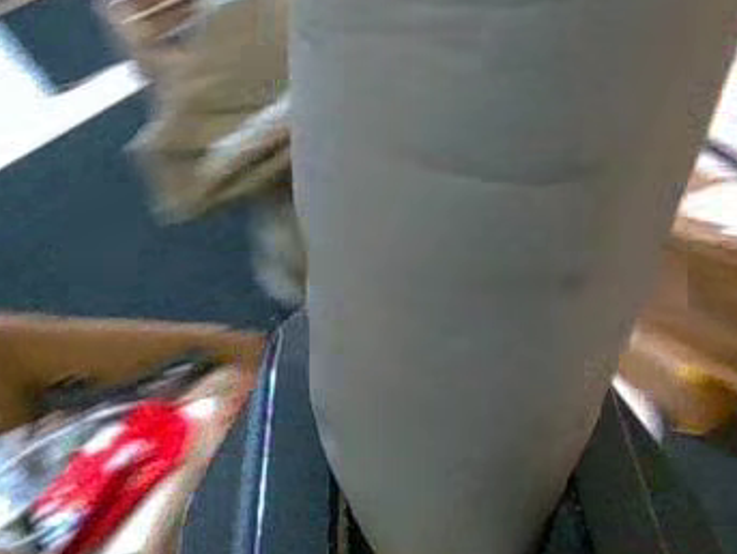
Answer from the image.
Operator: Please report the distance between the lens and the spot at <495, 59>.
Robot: Around 5.4 centimeters.
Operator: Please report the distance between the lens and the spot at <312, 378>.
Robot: Around 6.9 centimeters.
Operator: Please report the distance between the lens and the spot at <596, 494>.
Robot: Around 6.9 centimeters.
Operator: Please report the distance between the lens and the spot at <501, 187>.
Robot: Around 5.9 centimeters.
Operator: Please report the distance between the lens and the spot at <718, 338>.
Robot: Around 86.7 centimeters.
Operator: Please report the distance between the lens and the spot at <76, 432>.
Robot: Around 110.6 centimeters.
